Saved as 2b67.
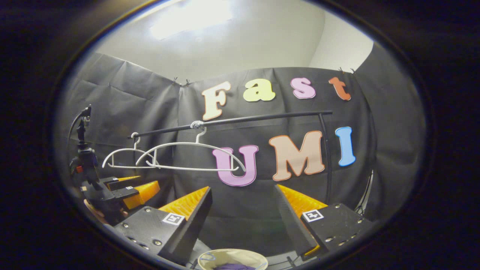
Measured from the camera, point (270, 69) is 878 millimeters away.
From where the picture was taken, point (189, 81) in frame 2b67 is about 1053 millimeters away.
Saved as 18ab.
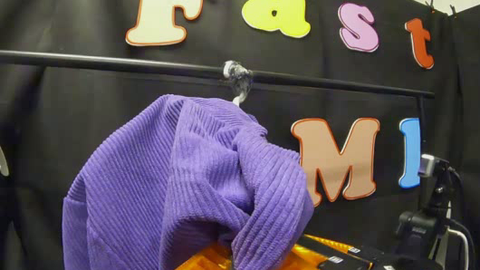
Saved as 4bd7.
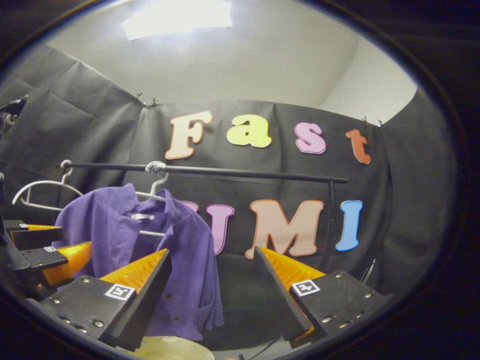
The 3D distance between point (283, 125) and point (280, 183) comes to 411 millimeters.
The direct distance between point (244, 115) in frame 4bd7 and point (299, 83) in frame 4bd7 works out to 961 millimeters.
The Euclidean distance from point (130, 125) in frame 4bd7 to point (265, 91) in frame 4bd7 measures 1275 millimeters.
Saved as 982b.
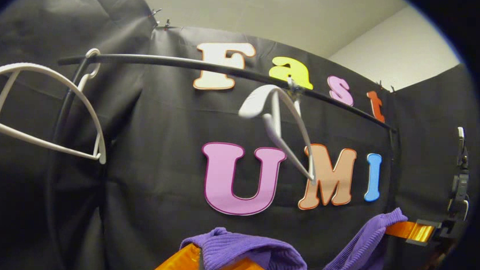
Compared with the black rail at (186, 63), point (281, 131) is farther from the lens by 418 millimeters.
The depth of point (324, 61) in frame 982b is 966 millimeters.
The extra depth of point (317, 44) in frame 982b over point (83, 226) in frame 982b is 1598 millimeters.
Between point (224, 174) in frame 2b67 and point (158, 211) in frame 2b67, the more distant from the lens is point (224, 174) in frame 2b67.
